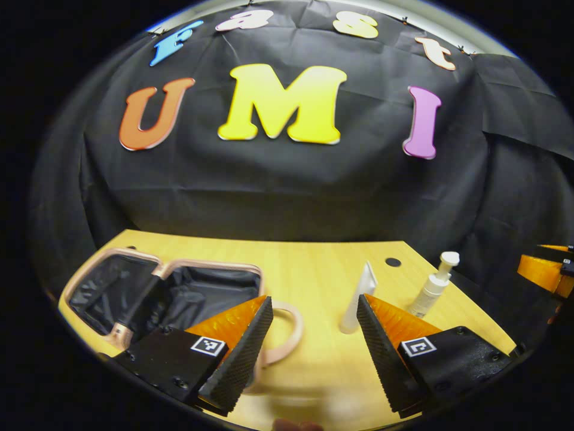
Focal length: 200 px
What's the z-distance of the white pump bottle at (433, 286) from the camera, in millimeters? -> The estimated depth of the white pump bottle at (433, 286) from the camera is 214 millimeters.
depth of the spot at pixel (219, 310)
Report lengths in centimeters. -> The depth of the spot at pixel (219, 310) is 29.5 centimeters.
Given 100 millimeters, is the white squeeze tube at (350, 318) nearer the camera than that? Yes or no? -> no
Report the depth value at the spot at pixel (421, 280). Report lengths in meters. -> From the viewpoint of this photo, the spot at pixel (421, 280) is 0.372 meters away.
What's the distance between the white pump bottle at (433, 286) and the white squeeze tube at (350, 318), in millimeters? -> Between the white pump bottle at (433, 286) and the white squeeze tube at (350, 318), the distance is 147 millimeters.
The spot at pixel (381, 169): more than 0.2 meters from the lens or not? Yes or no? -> yes
